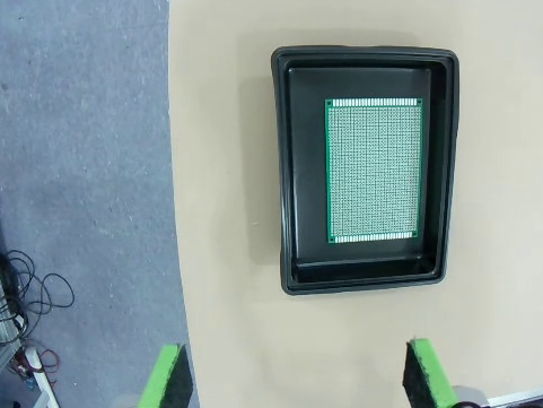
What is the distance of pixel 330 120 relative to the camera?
0.309 metres

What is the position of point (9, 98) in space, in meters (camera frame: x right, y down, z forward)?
(-0.870, -0.356, 1.121)

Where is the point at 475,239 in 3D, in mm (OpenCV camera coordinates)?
(189, 31, 342)

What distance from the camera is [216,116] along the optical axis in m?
0.312

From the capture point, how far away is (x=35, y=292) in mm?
1341

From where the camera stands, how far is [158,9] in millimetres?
1052

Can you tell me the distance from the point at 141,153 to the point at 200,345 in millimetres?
919

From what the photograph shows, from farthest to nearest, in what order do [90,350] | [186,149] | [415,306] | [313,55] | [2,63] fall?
[90,350] > [2,63] > [415,306] > [186,149] > [313,55]

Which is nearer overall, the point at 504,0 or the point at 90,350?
the point at 504,0

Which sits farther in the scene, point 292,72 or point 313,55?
point 292,72

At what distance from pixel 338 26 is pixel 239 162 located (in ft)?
0.433

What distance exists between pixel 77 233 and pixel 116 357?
1.708 feet

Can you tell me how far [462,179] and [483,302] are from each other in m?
0.136

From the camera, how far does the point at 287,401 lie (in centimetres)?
39.7

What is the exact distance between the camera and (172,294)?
4.364 ft

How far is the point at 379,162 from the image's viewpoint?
1.048 ft

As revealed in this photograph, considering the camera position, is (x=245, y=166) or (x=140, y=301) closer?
(x=245, y=166)

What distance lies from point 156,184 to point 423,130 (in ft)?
3.355

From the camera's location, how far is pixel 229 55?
0.298 metres

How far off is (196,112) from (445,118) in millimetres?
191

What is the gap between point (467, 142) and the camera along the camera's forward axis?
0.316 metres

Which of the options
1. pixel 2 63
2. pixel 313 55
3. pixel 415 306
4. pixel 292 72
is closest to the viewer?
pixel 313 55

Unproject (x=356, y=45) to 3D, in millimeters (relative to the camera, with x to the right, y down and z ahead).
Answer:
(64, -123, 295)
